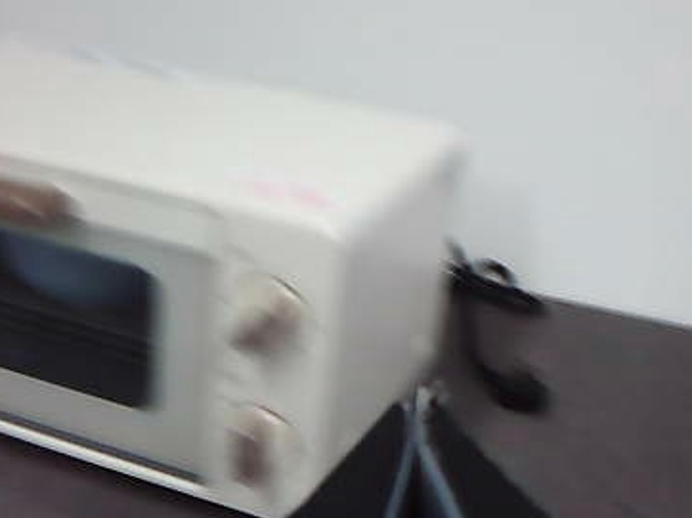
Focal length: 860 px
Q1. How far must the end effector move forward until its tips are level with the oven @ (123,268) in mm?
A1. 292 mm

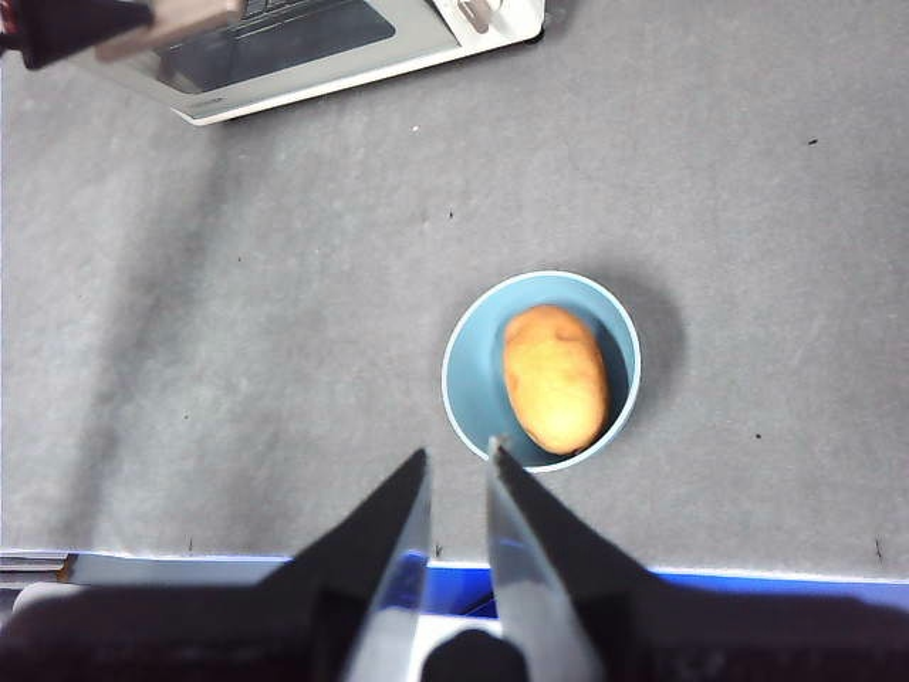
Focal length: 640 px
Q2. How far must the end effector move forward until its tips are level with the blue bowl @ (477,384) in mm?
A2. 258 mm

